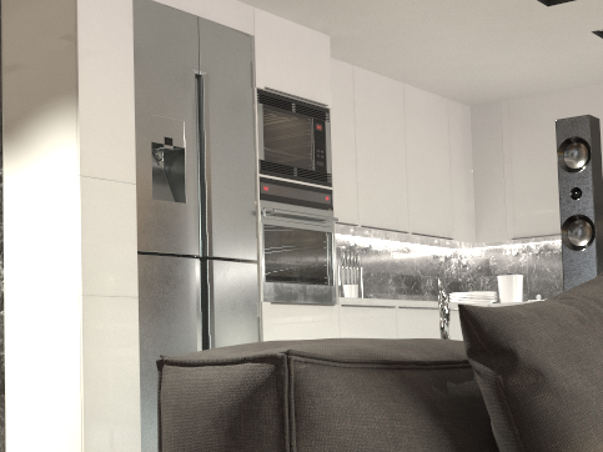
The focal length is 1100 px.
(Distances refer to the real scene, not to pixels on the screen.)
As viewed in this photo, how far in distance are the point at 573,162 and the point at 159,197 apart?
2722 millimetres

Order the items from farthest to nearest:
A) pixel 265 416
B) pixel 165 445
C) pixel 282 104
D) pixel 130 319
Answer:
pixel 282 104, pixel 130 319, pixel 165 445, pixel 265 416

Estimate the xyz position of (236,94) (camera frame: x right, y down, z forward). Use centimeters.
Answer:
(-33, -67, 562)

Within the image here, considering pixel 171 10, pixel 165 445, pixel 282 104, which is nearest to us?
pixel 165 445

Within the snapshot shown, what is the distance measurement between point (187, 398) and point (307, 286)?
4579 mm

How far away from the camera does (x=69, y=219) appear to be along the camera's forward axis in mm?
4737

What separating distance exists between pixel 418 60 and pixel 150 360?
2.94 metres

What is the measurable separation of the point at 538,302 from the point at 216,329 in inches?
155

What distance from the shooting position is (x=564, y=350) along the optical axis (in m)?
1.35

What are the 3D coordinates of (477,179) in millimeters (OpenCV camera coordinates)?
(1313, -347, 8161)

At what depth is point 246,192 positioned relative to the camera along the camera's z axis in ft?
18.4

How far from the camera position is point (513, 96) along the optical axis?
7.96 meters

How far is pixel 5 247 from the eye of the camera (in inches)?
201

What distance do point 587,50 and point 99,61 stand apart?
3.30 metres

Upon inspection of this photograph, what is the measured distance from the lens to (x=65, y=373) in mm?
4692

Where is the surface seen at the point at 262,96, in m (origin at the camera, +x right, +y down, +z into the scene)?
(-0.20, -0.68, 5.80)

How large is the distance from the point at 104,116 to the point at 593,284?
3563 mm

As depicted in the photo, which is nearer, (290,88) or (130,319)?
(130,319)

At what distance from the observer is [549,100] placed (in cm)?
786

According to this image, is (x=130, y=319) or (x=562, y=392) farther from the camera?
(x=130, y=319)

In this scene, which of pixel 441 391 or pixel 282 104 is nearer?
pixel 441 391

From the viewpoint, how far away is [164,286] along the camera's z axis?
5051mm

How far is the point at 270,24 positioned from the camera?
19.3 feet
